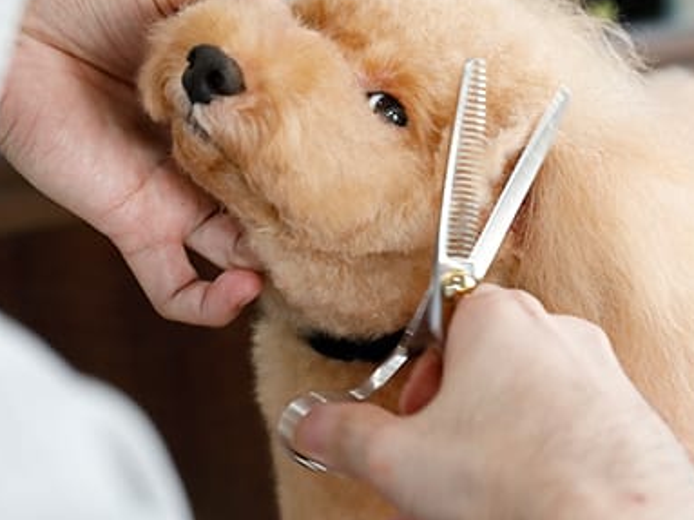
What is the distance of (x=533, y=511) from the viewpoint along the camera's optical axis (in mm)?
513

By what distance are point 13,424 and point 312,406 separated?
0.80 feet

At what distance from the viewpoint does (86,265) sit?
1396 mm

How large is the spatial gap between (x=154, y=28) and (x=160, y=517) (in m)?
0.32

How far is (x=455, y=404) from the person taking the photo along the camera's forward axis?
525 mm

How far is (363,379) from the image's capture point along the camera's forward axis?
71cm

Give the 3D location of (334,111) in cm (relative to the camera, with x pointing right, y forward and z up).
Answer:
(-1, 63, 7)

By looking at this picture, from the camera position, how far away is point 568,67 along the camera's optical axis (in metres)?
0.66

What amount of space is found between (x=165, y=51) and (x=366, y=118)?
10 cm

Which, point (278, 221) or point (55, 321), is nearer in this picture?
point (278, 221)

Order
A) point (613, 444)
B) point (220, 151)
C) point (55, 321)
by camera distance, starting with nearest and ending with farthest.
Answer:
point (613, 444) < point (220, 151) < point (55, 321)

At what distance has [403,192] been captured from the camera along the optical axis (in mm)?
647

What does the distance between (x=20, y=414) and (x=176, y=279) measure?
1.09 ft

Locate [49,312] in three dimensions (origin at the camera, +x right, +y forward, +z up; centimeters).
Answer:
(-30, 141, -5)

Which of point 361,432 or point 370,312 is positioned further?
point 370,312

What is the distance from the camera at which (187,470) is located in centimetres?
152

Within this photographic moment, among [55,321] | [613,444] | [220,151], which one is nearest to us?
[613,444]

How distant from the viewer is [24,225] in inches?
53.8

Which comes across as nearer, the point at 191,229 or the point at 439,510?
the point at 439,510

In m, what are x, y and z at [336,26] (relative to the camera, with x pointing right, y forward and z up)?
(-0.01, 0.66, 0.11)

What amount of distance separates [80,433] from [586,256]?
32cm

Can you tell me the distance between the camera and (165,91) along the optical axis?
24.7 inches

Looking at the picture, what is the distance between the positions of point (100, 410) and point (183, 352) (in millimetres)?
1051
